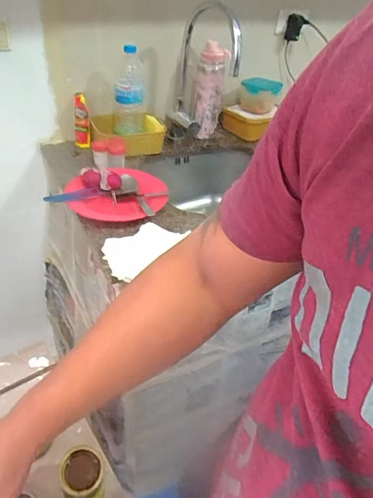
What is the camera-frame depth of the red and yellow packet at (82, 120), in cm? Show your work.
Edges: (80, 92), (83, 149)
True span across the line of sight ≈ 15.9 cm
Apparent span = sqrt((83 - 80)^2 + (149 - 92)^2) = 57 px
Focal length ≈ 390 px
Distance = focal length * true span / apparent span = 390 * 15.9 / 57 = 108.8 cm
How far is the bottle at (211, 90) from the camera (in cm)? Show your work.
Edges: (215, 41), (200, 139)
True span across the line of sight ≈ 28.9 cm
Apparent span = sqrt((215 - 200)^2 + (139 - 41)^2) = 99 px
Distance = focal length * true span / apparent span = 390 * 28.9 / 99 = 113.8 cm
